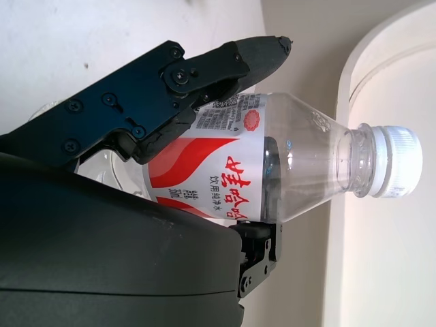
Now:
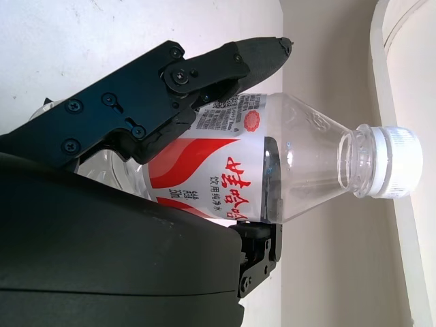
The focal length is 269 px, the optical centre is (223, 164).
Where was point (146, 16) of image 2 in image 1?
[97, 17]
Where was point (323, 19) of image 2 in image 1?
[305, 54]
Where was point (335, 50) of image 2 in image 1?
[309, 85]
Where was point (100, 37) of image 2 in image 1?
[35, 27]
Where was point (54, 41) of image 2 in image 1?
out of view
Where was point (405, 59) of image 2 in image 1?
[368, 108]
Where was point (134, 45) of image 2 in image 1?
[76, 42]
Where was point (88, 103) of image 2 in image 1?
on the gripper
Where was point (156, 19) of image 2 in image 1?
[109, 22]
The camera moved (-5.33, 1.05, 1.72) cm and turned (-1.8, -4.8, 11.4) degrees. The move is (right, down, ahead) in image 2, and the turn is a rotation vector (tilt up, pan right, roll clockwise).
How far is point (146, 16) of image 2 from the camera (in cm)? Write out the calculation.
In image 1: (97, 17)
Lens distortion: small
Without the rotation = (97, 17) rotated by (1.8, 4.8, -11.4) degrees = (95, 37)
Disparity in x = 95 - 146 = -51 px
Pixels from centre = 95 - 223 = -128 px
Depth = (focal length * move right - pixels from centre * move ahead) / disparity = (269 * (-5.33) - (-128) * 1.72) / (-51) = (-1433.77 - (-220.16)) / (-51) = -1213.61 / (-51) = 23.8 cm
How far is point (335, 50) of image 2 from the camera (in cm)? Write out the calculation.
In image 1: (309, 85)
Lens distortion: small
Without the rotation = (309, 85) rotated by (1.8, 4.8, -11.4) degrees = (316, 55)
Disparity in x = 316 - 335 = -19 px
Pixels from centre = 316 - 223 = 93 px
Depth = (focal length * move right - pixels from centre * move ahead) / disparity = (269 * (-5.33) - 93 * 1.72) / (-19) = (-1433.77 - 159.96) / (-19) = -1593.73 / (-19) = 83.9 cm
